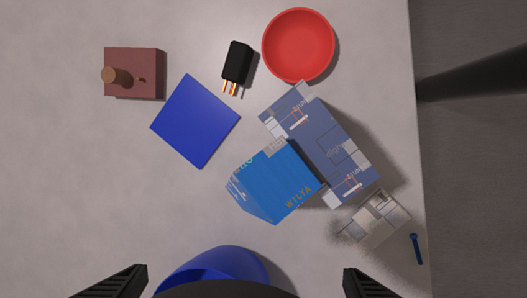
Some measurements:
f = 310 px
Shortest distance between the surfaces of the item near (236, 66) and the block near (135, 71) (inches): 3.7
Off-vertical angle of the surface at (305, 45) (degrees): 90
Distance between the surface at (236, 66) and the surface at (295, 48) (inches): 3.1
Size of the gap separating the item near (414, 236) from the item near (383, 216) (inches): 0.9
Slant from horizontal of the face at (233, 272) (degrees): 87
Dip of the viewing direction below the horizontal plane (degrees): 77
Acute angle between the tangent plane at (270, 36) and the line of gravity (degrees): 36
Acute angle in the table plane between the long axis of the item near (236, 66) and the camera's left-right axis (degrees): 72
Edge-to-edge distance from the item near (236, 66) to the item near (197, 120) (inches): 0.6
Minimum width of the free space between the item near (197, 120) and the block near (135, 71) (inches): 0.3
